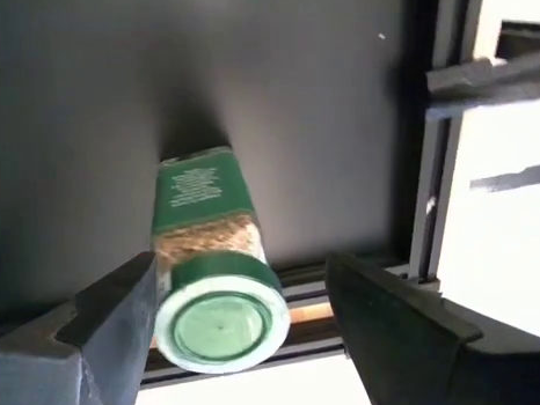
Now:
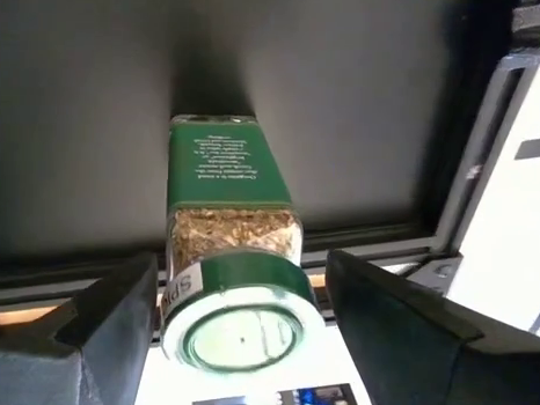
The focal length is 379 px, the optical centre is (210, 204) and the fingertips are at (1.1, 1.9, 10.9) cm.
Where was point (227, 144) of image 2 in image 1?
[200, 174]
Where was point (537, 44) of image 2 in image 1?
[450, 100]
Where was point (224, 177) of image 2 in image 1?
[194, 201]
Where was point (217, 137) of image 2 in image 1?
[192, 170]
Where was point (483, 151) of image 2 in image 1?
[435, 186]
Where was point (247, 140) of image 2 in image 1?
[218, 167]
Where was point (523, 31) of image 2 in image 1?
[437, 90]
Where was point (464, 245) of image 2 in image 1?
[439, 271]
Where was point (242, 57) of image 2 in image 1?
[218, 102]
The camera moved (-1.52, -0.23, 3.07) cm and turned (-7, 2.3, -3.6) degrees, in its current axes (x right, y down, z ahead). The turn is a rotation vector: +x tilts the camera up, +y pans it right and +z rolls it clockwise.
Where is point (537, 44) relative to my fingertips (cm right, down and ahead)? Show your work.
Same point in image 1: (450, 100)
Lens distortion: small
Without the rotation = (450, 100) rotated by (7, -2.3, 3.6) degrees = (446, 67)
Shift in x = 446 - 537 = -91 px
Pixels from centre = 446 - 210 = 236 px
Depth = (focal length * move right - pixels from centre * move ahead) / shift = (379 * (-1.52) - 236 * 3.07) / (-91) = (-576.08 - 724.52) / (-91) = -1300.6 / (-91) = 14.3 cm
Right of the camera ~ 12.5 cm
Down from the camera ~ -6.1 cm
Offset = (right, down, depth) - fingertips = (12.5, -6.1, 14.3) - (1.1, 1.9, 10.9) = (11.4, -8.0, 3.4) cm
Between the fingers? no
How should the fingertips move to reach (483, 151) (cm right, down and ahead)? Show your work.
Same point in image 1: (435, 186)
Lens distortion: small
Without the rotation = (435, 186) rotated by (7, -2.3, 3.6) degrees = (419, 154)
Shift in x = 419 - 483 = -64 px
Pixels from centre = 419 - 210 = 209 px
Depth = (focal length * move right - pixels from centre * move ahead) / shift = (379 * (-1.52) - 209 * 3.07) / (-64) = (-576.08 - 641.63) / (-64) = -1217.71 / (-64) = 19.0 cm
Right of the camera ~ 13.9 cm
Down from the camera ~ -2.7 cm
Offset = (right, down, depth) - fingertips = (13.9, -2.7, 19.0) - (1.1, 1.9, 10.9) = (12.8, -4.6, 8.1) cm
Between the fingers? no
